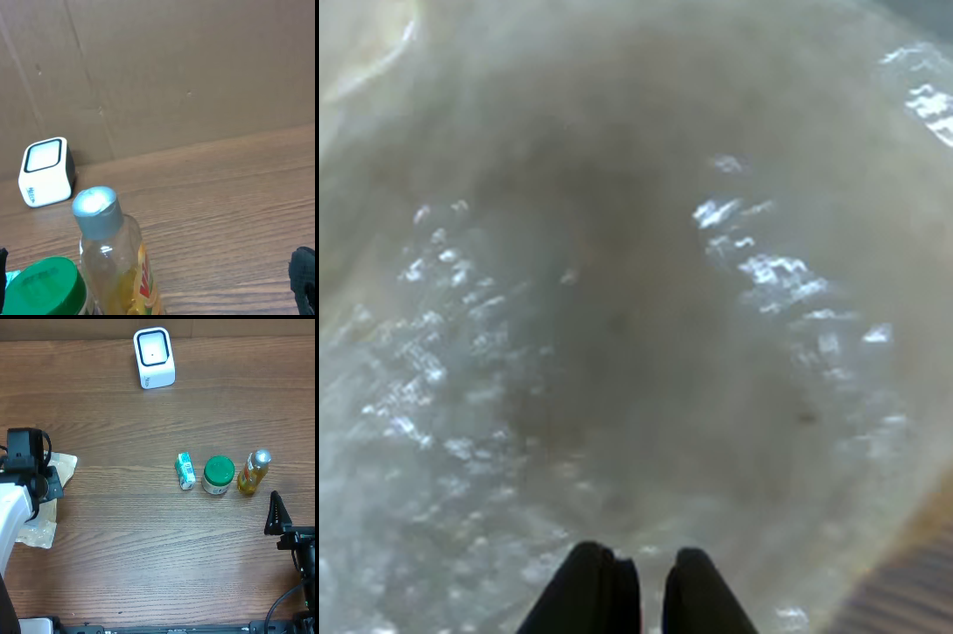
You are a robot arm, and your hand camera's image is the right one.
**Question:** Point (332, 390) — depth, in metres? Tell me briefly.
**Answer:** In this image, the depth of point (332, 390) is roughly 0.154 meters.

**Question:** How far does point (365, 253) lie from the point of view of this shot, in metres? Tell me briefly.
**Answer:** Measured from the camera, point (365, 253) is 0.153 meters away.

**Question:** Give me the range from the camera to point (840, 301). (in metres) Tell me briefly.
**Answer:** Relative to the camera, point (840, 301) sits at a depth of 0.144 meters.

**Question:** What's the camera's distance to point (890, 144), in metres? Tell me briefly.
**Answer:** The depth of point (890, 144) is 0.141 meters.

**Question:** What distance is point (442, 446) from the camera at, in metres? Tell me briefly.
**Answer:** Point (442, 446) sits 0.153 meters from the camera.

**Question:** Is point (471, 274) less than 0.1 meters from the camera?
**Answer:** no

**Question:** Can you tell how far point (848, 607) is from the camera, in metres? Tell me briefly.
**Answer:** The estimated depth of point (848, 607) from the camera is 0.149 meters.

